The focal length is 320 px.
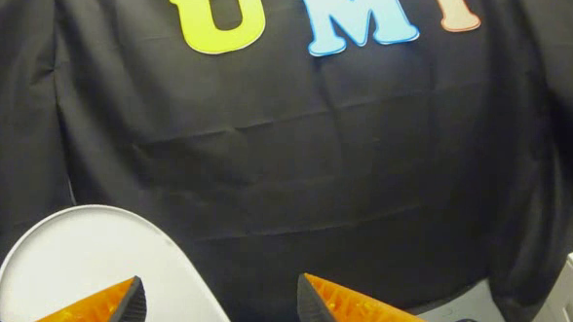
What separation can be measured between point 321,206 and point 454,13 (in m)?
0.887

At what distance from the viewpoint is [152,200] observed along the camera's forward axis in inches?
40.21

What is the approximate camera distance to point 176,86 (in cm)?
97.7

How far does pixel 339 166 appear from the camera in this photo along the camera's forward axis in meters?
0.973

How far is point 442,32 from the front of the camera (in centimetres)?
89.3

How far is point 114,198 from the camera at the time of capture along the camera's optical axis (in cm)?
98.8

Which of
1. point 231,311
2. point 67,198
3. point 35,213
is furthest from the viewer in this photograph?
point 231,311

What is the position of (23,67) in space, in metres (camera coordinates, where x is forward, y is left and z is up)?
(0.781, 0.889, 0.372)

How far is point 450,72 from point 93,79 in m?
1.219

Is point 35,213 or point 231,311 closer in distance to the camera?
point 35,213

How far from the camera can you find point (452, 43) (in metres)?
0.895

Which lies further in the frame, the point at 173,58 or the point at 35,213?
the point at 173,58

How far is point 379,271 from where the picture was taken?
102.9 centimetres

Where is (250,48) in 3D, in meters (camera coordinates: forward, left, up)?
(0.961, 0.103, 0.415)

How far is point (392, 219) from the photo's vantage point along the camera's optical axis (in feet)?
3.243

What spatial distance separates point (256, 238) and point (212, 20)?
85.3 cm

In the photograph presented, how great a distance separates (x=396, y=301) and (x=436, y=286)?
0.169 meters

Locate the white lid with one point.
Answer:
(100,271)
